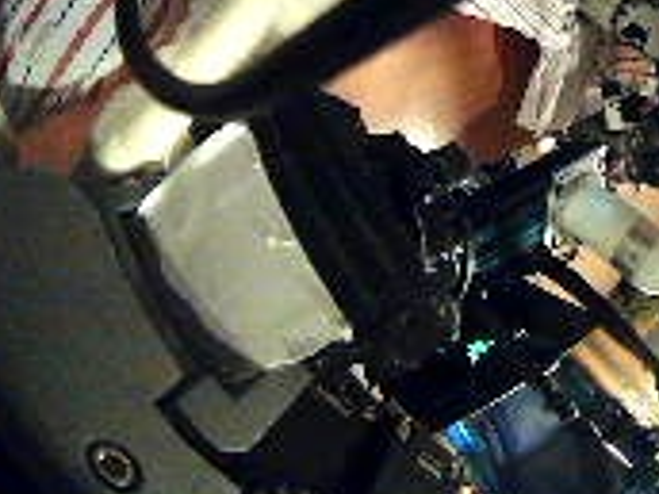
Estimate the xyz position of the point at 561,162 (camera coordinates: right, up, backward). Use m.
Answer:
(0.328, 0.104, -0.315)

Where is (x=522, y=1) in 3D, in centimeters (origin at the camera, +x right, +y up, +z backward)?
(11.6, 15.6, -11.2)

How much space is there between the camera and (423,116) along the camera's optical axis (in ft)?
0.606

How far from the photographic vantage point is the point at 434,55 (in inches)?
6.04

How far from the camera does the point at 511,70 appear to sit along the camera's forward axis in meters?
0.162

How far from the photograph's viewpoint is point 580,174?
316 millimetres

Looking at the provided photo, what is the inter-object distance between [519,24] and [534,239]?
0.381 m

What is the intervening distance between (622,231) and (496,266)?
20.5 centimetres

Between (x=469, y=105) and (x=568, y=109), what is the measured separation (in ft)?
0.415

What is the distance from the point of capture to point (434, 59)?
15.5 cm

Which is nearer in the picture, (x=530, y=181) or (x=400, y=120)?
(x=400, y=120)

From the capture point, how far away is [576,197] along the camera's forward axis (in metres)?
0.322

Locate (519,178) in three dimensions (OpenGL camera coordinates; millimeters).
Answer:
(262, 86, -340)

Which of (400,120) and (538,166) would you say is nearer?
(400,120)

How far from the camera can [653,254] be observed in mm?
218

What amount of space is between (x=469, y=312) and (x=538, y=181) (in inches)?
9.14

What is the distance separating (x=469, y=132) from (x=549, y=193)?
0.818 feet

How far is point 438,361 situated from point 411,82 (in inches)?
18.69

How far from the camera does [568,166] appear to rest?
0.306 meters

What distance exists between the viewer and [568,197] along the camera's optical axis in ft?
1.086
